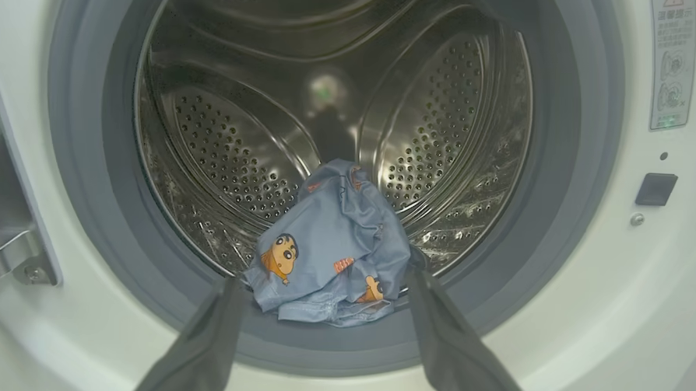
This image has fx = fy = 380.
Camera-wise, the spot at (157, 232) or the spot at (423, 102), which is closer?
spot at (157, 232)

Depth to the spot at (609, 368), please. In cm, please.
29.7

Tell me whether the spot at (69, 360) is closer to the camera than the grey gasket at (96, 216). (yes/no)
No.

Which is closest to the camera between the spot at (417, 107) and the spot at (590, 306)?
spot at (590, 306)

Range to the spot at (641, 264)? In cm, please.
27.8

